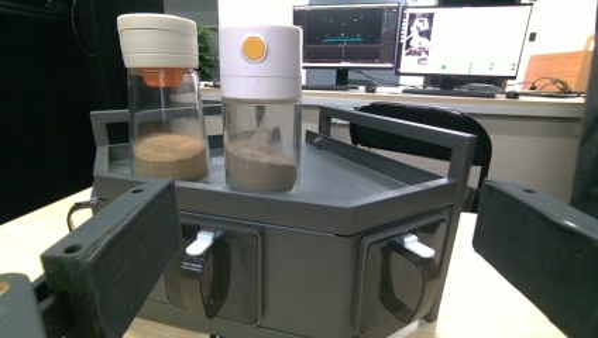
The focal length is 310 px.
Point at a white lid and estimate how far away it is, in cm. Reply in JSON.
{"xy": [158, 35], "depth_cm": 24.6}
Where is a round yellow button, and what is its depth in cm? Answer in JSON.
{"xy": [254, 44], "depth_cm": 21.1}
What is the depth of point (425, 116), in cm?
94.9
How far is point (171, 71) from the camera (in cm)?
25.6
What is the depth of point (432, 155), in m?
1.006
